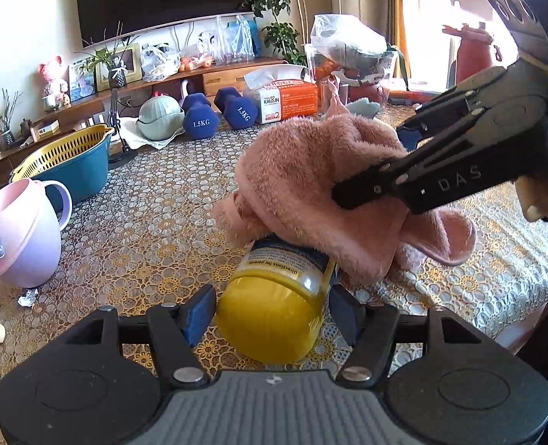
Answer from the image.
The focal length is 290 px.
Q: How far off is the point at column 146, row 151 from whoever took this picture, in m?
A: 0.481 metres
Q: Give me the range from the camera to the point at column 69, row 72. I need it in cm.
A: 137.8 centimetres
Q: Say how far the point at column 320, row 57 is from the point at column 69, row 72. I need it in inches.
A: 72.0 inches
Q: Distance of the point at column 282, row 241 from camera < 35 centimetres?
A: yep
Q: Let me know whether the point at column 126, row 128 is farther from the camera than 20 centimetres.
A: yep
